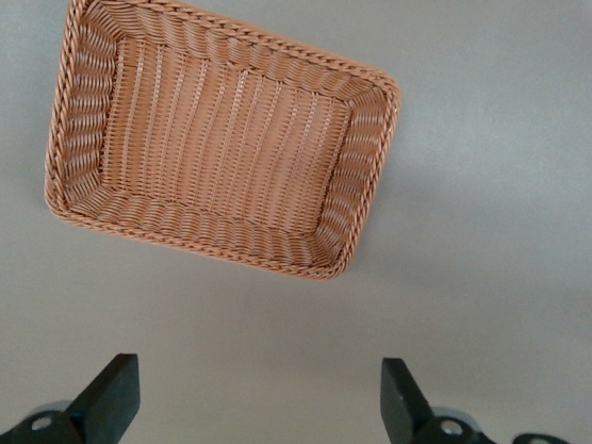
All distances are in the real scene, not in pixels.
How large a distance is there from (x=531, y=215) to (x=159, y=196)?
1.662ft

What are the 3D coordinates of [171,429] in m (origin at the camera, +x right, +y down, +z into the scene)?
(-0.182, 0.304, 0.595)

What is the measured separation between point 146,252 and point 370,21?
1.277 ft

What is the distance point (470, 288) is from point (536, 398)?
256 millimetres

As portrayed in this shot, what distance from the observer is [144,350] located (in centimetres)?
55.4

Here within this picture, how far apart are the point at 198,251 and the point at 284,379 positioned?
0.257 metres

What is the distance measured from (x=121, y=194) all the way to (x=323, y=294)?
0.291m

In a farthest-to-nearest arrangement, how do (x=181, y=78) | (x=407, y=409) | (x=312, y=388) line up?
(x=312, y=388) > (x=181, y=78) > (x=407, y=409)

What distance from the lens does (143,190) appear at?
488 mm

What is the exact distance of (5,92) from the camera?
0.444 metres

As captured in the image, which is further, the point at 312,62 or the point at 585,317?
the point at 585,317

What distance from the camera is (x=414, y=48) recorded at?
49.8cm

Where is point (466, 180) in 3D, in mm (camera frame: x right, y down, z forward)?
(228, -55, 556)

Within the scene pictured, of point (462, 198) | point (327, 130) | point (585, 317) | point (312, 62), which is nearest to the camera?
point (312, 62)

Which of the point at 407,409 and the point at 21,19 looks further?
the point at 21,19

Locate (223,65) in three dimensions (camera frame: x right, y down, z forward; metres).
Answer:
(-0.083, -0.177, 0.464)

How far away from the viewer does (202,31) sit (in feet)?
1.356

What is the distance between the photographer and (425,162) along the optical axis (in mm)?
540

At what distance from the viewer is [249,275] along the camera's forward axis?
1.795ft

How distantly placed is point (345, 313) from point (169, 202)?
0.284 metres

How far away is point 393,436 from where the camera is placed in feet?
0.434

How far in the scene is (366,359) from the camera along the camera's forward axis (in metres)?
0.611

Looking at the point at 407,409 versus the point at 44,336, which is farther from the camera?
the point at 44,336
